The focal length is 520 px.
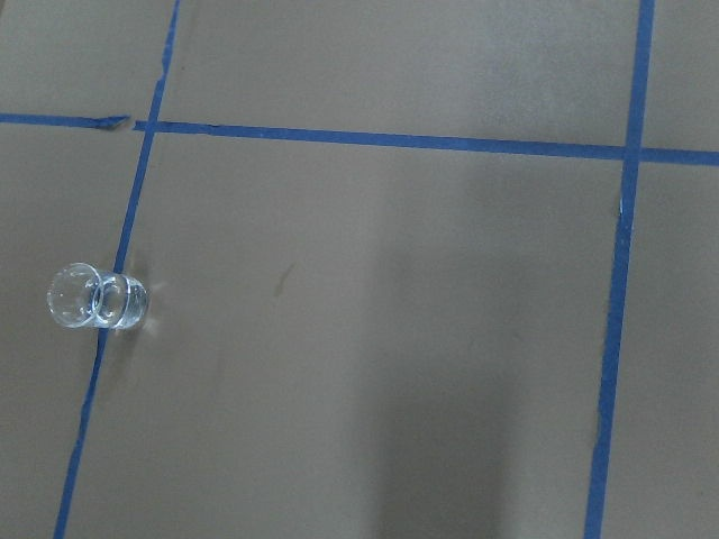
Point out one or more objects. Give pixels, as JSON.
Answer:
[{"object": "glass", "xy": [99, 301]}]

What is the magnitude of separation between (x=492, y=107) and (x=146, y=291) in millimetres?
325

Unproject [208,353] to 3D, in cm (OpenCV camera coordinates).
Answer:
(-12.5, 7.0, 42.5)

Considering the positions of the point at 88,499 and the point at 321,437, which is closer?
the point at 321,437

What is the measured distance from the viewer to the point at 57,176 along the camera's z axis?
493 mm

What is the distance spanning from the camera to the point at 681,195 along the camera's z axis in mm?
357

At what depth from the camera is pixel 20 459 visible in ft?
1.485

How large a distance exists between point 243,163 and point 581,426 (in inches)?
13.06

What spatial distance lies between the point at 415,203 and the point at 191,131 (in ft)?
0.706

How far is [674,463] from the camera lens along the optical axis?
0.333m

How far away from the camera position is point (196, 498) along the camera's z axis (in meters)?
0.408

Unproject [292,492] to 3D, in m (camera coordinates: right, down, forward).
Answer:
(-0.051, 0.169, 0.390)

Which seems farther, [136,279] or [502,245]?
[136,279]

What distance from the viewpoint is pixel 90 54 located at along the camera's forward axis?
0.507 metres

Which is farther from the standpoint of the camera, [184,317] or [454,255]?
[184,317]

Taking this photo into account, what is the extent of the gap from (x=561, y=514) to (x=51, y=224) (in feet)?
1.612

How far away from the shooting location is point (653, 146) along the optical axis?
1.204 ft

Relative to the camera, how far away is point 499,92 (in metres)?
0.400
